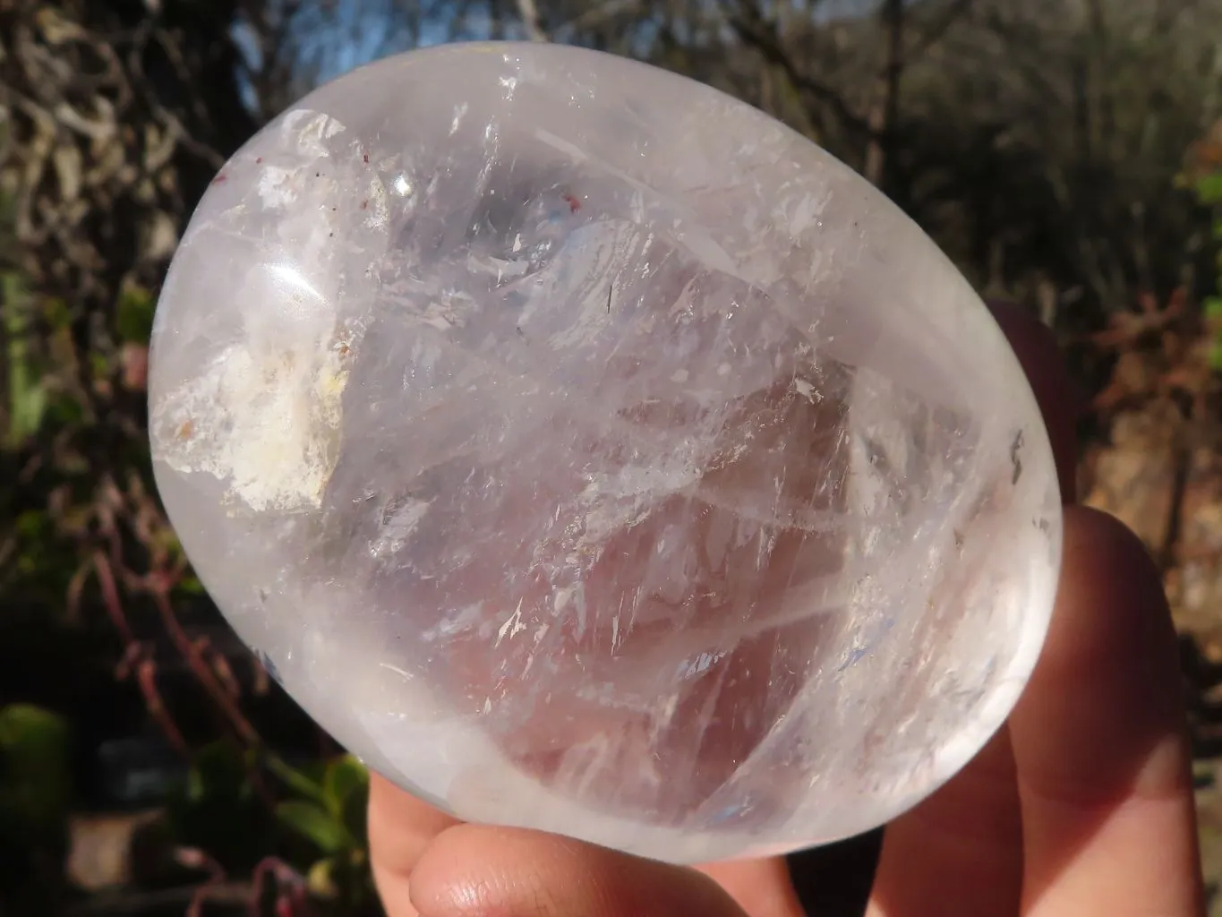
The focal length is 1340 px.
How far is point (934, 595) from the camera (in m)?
0.23
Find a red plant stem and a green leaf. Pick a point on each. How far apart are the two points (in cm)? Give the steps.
Red plant stem: at (200, 663), depth ~ 35.6 cm
Green leaf: at (314, 826), depth ~ 33.7 cm
Difference across the image ~ 5.1 cm
Depth difference = 35.6 - 33.7 = 1.9 cm
Distance = sqrt(difference across the image**2 + depth difference**2) = sqrt(5.1**2 + 1.9**2) = 5.4 cm
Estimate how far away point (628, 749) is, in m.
0.23
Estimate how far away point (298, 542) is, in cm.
23.2
